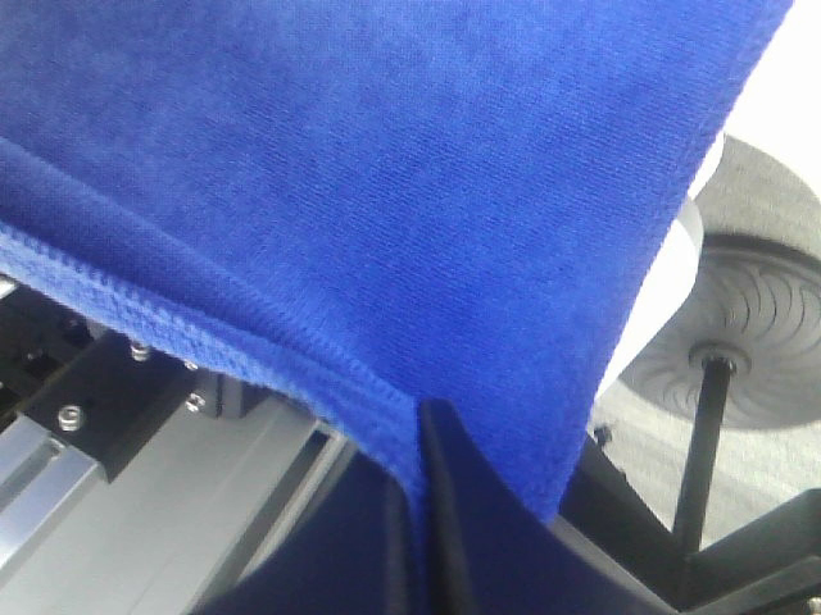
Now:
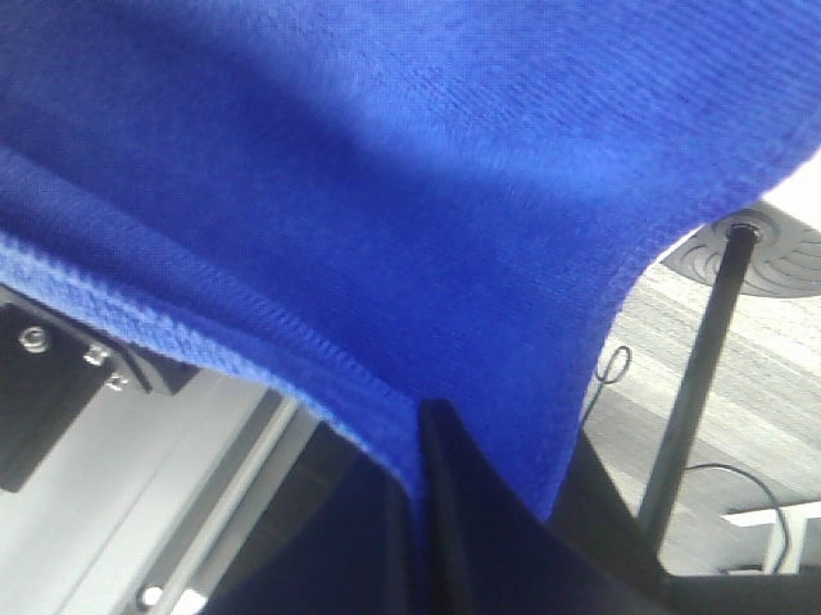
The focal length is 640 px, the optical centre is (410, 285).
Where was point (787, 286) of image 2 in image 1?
[766, 418]
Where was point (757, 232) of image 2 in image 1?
[731, 364]
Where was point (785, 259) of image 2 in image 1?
[761, 390]
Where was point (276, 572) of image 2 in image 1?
on the gripper
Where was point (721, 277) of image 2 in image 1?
[702, 411]
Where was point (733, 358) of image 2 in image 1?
[724, 502]
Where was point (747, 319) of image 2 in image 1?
[733, 458]
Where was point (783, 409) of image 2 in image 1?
hidden
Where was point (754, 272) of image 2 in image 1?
[733, 404]
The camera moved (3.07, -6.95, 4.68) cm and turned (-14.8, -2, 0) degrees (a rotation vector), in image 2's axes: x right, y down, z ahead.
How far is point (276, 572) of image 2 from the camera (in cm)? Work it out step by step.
In image 1: it moves with the camera, so can't triangulate
Depth by eye ≈ 6.7 cm
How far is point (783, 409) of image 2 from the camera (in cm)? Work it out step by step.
In image 1: hidden, so can't triangulate
Depth by eye ≈ 162.3 cm
